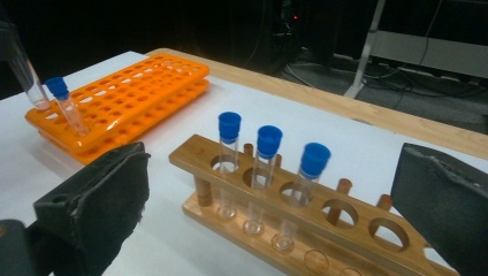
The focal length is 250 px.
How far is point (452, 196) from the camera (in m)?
0.064
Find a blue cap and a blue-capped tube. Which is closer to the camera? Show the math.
Blue cap: at (269, 135), depth ≈ 16.8 cm
Blue-capped tube: at (315, 156), depth ≈ 14.7 cm
Comparison: 14.7 < 16.8
Closer to the camera: blue-capped tube
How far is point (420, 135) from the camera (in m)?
0.384
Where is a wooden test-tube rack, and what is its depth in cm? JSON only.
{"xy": [366, 255], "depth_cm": 14.8}
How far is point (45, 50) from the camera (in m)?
0.998
